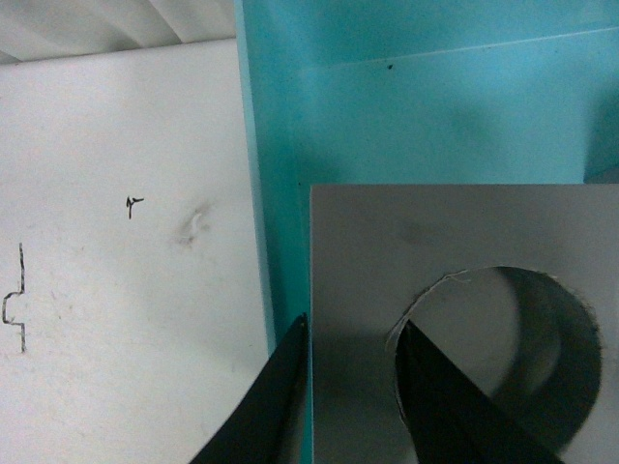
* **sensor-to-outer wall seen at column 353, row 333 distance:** 9.2 cm
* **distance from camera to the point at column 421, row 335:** 9.1 cm
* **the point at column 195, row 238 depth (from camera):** 25.2 cm
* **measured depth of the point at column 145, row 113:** 26.6 cm
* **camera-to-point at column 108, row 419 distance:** 24.0 cm
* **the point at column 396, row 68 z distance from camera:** 25.6 cm
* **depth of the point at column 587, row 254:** 9.4 cm
